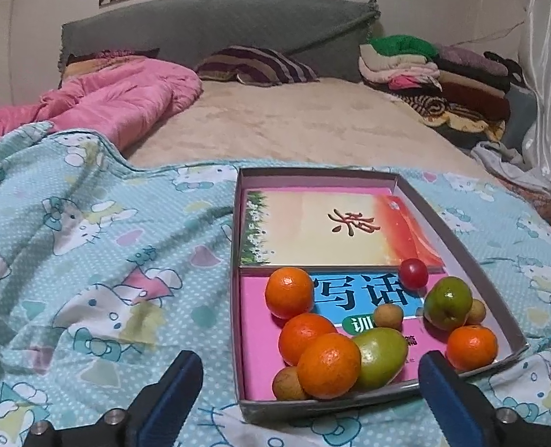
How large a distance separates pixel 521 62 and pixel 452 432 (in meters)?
2.268

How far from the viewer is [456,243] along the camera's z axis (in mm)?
278

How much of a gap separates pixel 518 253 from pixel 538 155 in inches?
58.39

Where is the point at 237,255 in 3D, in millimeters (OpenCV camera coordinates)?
(-34, 28, 267)

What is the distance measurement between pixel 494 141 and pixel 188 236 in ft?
5.683

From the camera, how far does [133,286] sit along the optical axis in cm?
22.6

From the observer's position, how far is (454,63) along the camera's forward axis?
1.338 metres

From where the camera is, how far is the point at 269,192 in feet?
1.216

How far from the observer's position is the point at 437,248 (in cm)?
29.8

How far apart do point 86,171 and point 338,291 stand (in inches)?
14.73

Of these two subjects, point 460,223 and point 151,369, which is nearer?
point 151,369

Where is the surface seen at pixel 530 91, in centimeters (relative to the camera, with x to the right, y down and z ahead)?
(148.4, -91.6, 119.5)

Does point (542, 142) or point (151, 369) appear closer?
point (151, 369)

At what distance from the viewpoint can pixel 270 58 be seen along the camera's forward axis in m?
1.330

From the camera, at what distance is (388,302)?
0.239 meters

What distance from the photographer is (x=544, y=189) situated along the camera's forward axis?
3.113 ft

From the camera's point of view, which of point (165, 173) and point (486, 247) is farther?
point (165, 173)

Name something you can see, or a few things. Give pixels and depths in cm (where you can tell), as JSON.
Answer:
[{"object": "pink quilt", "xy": [96, 103]}, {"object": "shallow grey box", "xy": [458, 257], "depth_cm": 27.0}, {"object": "striped pillow", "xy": [258, 65], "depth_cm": 130.3}, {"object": "red cherry tomato", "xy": [413, 273], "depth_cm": 24.3}, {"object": "blue cartoon-print blanket", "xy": [74, 273], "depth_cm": 24.9}]
